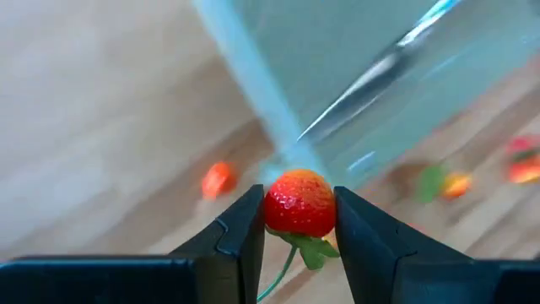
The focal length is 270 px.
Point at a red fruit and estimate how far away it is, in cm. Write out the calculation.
Position in the image: (299, 198)
Edge pixels: (296, 233), (306, 170)
Span in pixels = √((306 − 296)² + (233 − 170)²) = 64 px
Actual span ≈ 2.3 cm
Depth = focal length × actual span / span in pixels = 270 × 2.3 / 64 = 9.7 cm
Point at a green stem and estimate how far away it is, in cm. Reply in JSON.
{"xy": [274, 284], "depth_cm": 30.0}
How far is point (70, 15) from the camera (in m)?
0.243
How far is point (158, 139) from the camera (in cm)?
26.5
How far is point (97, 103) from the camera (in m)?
0.250
